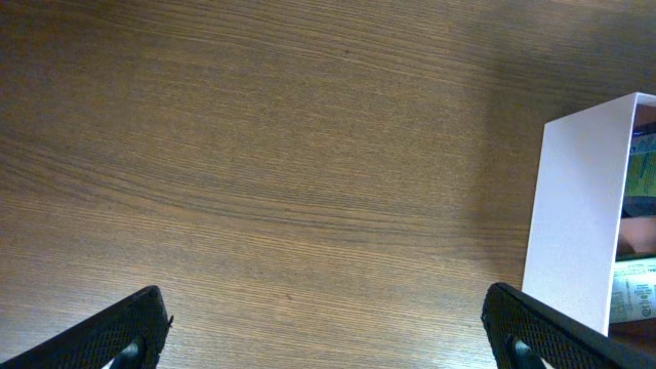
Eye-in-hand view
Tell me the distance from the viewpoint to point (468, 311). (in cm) 31.7 cm
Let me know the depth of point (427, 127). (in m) 0.328 m
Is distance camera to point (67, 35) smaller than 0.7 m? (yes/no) Yes
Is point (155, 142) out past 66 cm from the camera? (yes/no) No
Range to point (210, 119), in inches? 12.6 in
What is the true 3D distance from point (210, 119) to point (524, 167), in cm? 31.2 cm
